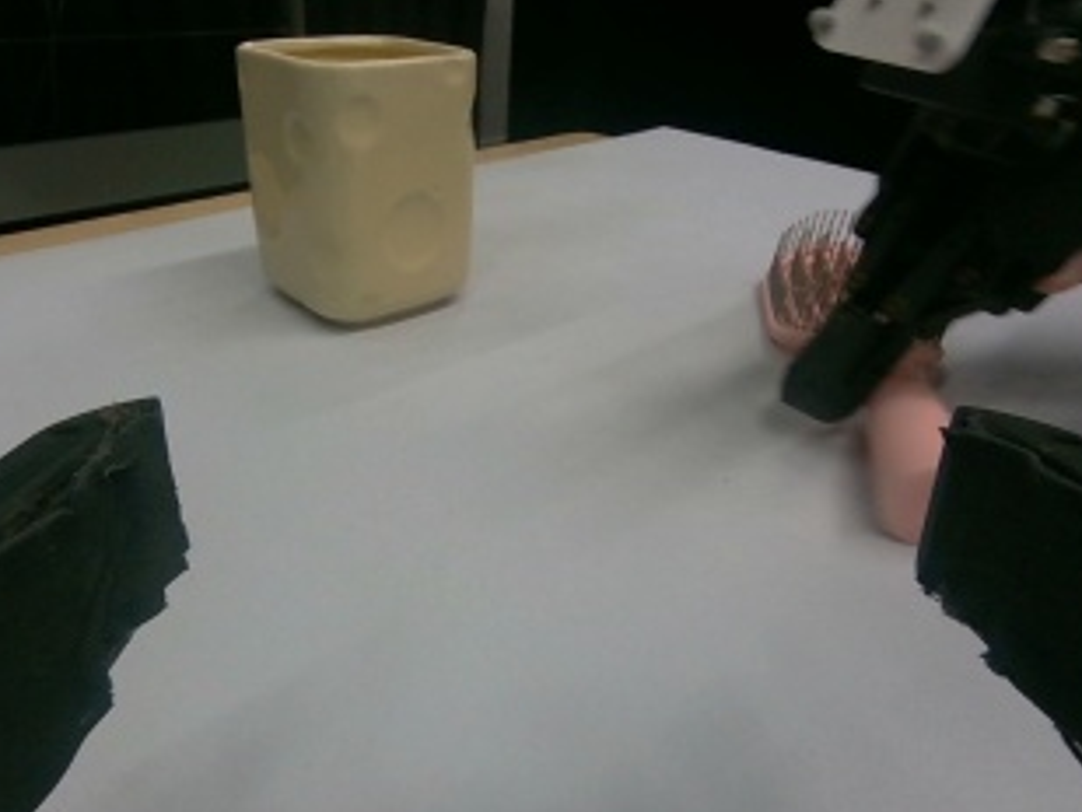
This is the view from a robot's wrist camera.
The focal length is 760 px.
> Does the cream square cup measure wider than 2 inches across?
Yes
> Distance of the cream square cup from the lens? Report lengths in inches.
Approx. 11.2 inches
